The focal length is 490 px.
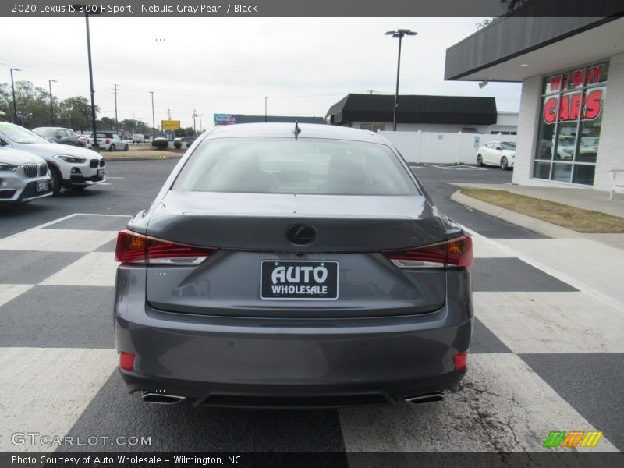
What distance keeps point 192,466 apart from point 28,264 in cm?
433

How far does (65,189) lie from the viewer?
1230 cm

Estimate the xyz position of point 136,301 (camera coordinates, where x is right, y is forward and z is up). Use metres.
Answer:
(-0.79, 2.22, -0.31)

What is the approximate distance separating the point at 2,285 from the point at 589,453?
5100 mm

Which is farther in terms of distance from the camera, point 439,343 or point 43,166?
point 43,166

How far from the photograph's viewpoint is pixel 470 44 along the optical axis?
50.9 ft

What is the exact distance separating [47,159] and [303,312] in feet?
34.1

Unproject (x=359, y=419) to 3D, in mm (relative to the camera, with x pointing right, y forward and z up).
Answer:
(268, 2738, -1033)

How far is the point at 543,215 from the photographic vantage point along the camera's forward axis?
904 centimetres

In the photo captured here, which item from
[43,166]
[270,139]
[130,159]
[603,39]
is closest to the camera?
[270,139]

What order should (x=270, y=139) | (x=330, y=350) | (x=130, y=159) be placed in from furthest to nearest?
(x=130, y=159)
(x=270, y=139)
(x=330, y=350)

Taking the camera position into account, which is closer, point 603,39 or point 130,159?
point 603,39

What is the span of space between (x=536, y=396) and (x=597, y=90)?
1357cm

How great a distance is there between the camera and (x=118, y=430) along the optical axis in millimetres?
2551

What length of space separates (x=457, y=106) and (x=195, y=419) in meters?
47.1

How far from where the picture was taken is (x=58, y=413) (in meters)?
2.70

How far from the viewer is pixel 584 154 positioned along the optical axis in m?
14.3

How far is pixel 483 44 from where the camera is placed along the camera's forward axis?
1452 centimetres

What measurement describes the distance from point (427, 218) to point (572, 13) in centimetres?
1024

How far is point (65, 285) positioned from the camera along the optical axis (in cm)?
492

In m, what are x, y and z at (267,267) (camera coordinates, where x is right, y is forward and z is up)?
(-0.20, 2.18, -0.15)

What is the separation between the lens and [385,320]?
2.19 meters
